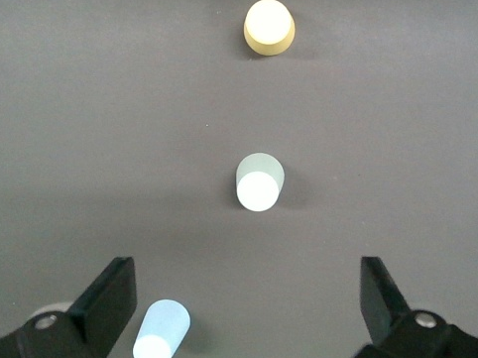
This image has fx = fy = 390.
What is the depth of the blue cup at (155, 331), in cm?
60.8
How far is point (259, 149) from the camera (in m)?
0.596
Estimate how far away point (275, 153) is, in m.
0.596
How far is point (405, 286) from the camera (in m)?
0.623
